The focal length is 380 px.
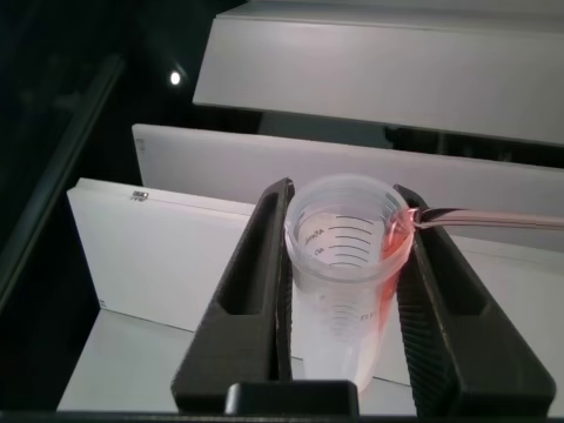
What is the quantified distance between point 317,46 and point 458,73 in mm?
548

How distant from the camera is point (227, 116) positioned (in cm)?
163.3

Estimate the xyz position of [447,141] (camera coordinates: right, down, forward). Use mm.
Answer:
(620, -262, 1386)

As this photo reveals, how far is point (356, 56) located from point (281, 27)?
0.339 meters

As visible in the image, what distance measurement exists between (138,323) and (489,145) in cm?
137.1

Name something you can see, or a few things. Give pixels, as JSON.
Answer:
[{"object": "tube", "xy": [340, 270]}]

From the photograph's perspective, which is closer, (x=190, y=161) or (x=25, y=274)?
(x=190, y=161)

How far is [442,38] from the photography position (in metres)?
1.396

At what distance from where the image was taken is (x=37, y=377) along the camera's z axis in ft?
7.026

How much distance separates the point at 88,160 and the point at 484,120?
2.080 metres

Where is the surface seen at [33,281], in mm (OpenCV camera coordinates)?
(-1302, 367, 2056)

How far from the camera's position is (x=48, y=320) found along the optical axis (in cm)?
214.7

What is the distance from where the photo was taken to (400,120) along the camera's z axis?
1.381m

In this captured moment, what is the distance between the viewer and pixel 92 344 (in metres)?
1.244

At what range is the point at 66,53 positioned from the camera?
2164 millimetres

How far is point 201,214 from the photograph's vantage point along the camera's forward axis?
942 mm

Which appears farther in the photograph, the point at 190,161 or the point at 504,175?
the point at 190,161

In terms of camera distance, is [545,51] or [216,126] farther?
[216,126]
